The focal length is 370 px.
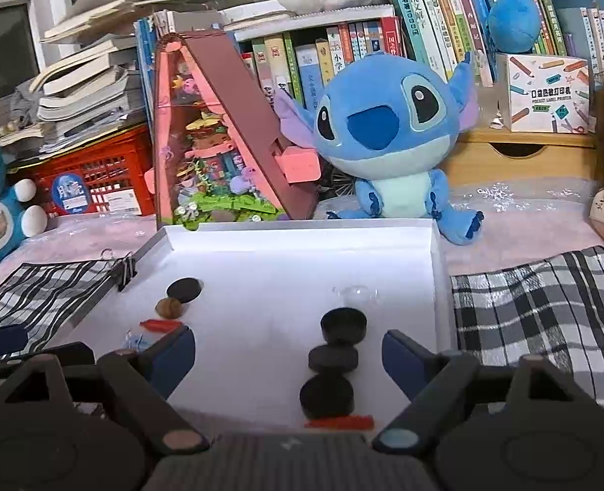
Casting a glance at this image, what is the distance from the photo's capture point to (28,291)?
38.3 centimetres

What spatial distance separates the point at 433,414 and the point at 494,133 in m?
0.42

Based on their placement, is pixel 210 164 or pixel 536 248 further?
pixel 210 164

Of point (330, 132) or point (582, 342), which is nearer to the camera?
point (582, 342)

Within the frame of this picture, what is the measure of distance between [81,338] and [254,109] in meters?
0.29

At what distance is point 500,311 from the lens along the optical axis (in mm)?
258

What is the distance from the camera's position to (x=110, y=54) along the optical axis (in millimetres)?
405

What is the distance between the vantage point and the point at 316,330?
27.7 cm

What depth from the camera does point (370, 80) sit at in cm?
30.7

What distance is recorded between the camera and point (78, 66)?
0.43 meters

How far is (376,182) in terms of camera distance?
362mm

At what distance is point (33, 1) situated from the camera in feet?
1.80

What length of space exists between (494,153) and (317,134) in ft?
0.72

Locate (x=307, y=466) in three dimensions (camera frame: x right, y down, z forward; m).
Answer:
(0.001, 0.034, 0.050)

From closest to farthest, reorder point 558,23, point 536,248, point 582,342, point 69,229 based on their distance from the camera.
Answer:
point 582,342
point 536,248
point 558,23
point 69,229

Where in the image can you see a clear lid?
(355, 295)

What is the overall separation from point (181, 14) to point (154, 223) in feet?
0.98

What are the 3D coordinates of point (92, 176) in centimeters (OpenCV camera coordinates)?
(-33.8, -11.1, 52.7)
